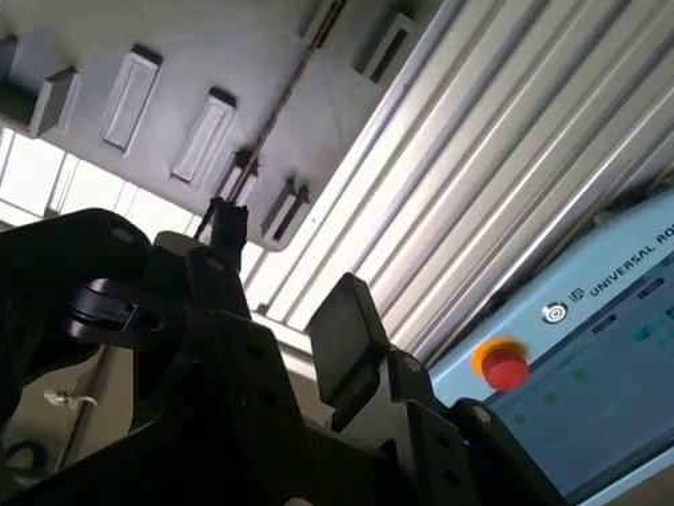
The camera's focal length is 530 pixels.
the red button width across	0.03 m
